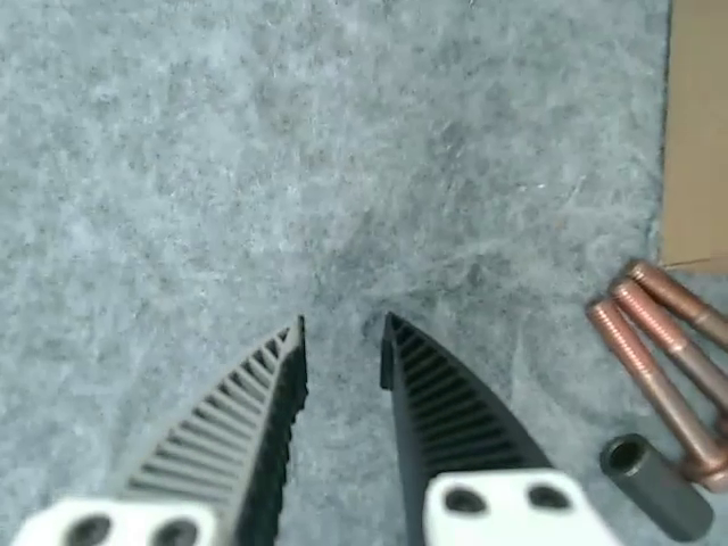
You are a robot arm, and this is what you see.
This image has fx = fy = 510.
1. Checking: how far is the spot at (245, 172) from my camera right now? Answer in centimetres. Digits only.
17.1
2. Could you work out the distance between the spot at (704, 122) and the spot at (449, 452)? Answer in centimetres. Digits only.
16.4
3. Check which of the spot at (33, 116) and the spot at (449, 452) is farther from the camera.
spot at (33, 116)
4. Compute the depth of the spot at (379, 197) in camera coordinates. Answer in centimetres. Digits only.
17.6
